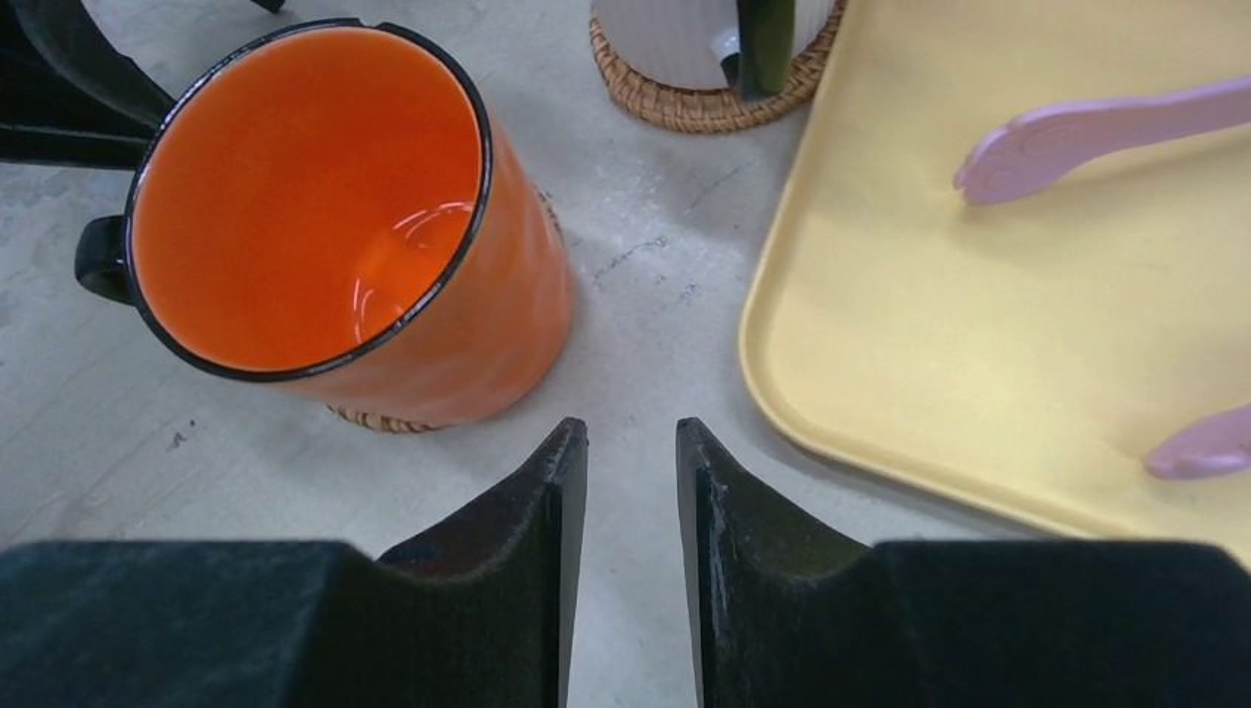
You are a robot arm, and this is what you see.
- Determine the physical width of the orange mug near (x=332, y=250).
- about 7.7 centimetres
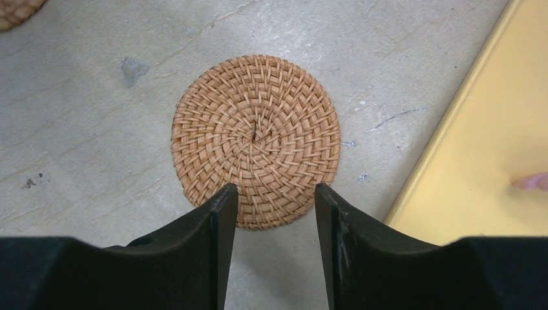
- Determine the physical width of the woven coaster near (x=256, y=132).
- about 9.7 centimetres
